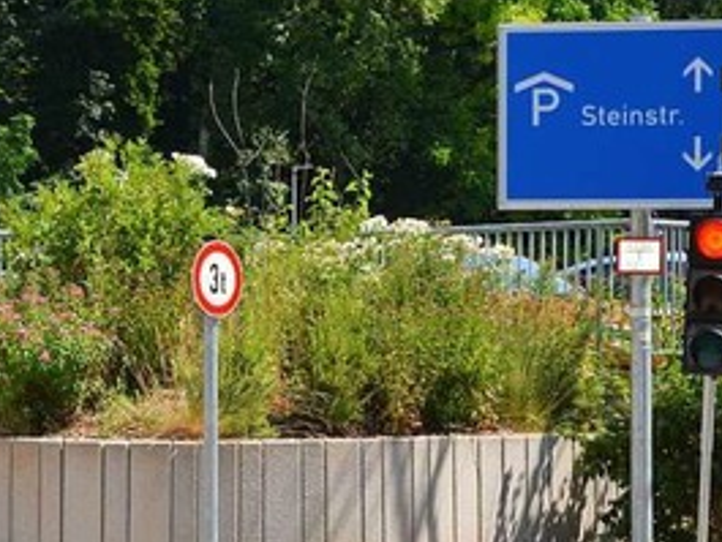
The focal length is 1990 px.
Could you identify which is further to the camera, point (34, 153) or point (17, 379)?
point (34, 153)

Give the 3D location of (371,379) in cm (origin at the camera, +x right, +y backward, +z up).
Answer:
(9, -1606, -88)

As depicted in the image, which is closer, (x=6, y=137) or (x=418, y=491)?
(x=418, y=491)

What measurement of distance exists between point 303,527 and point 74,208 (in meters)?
4.37

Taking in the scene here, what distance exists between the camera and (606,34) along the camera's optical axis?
48.7ft

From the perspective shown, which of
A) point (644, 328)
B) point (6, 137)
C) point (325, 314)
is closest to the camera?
point (644, 328)

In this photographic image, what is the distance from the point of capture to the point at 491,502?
1599 centimetres

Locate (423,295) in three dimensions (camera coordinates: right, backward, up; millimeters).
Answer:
(525, -16966, -208)

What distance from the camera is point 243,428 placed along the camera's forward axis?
15.3 metres

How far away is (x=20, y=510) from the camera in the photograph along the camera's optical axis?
15.2 metres

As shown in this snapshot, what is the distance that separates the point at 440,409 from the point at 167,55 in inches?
1509

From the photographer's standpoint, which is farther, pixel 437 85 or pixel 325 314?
pixel 437 85

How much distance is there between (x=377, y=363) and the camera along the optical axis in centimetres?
1602

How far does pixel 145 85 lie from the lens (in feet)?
174

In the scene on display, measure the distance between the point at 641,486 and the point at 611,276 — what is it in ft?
15.3

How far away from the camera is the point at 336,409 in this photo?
1582 cm

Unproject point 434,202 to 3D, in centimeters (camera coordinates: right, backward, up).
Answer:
(197, -5444, 184)

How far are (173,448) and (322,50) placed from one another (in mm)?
36558

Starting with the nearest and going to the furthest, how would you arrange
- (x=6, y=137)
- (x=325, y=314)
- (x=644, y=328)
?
(x=644, y=328) < (x=325, y=314) < (x=6, y=137)

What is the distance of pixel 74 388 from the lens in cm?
1587

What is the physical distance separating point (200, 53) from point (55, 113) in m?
4.26

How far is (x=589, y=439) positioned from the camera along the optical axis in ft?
52.3

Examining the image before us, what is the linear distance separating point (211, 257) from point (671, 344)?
4.37m
